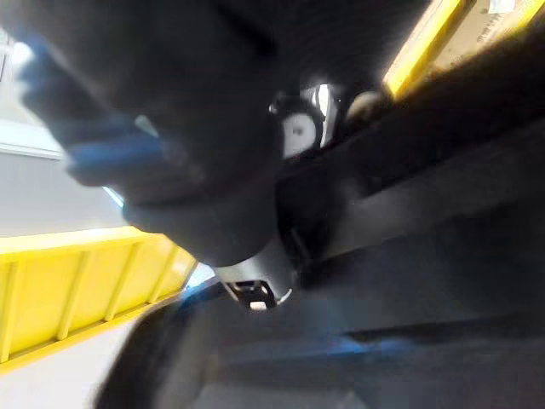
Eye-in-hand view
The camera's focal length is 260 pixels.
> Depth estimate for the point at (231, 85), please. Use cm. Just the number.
5.9
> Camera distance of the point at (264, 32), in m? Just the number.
0.061
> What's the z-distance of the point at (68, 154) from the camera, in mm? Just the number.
73
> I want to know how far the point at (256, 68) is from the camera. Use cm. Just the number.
6.2
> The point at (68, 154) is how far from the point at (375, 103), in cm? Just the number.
9.8
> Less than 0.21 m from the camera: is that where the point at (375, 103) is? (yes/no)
Yes
